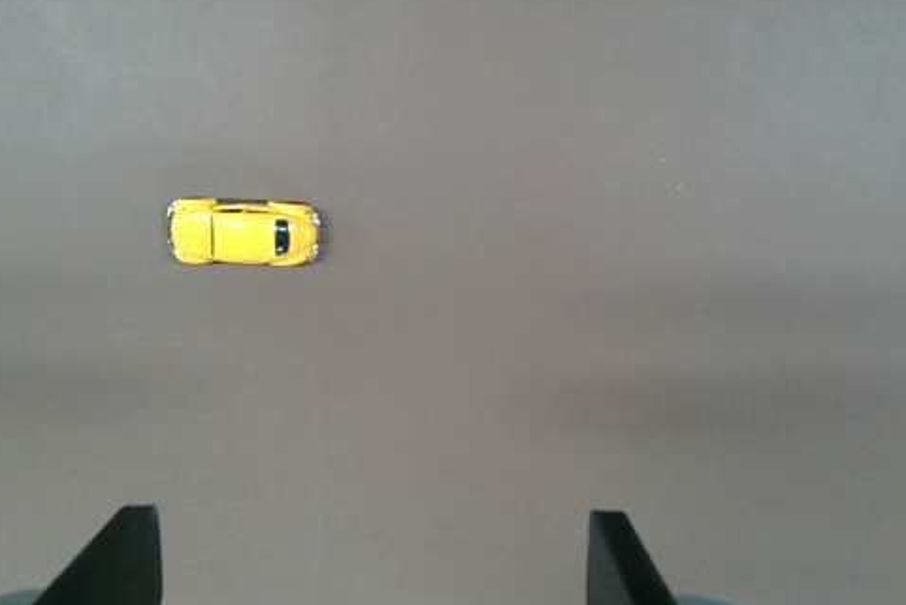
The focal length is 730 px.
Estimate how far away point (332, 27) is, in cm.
51.3
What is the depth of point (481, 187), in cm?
52.7
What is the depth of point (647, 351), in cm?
54.0
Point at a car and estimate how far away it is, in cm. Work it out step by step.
Location: (211, 230)
Opposite edges: (168, 230), (320, 234)
Apparent size = sqrt((320 - 168)^2 + (234 - 230)^2) = 152 px
True size: about 10.8 cm
Distance = focal length * true size / apparent size = 730 * 10.8 / 152 = 51.9 cm
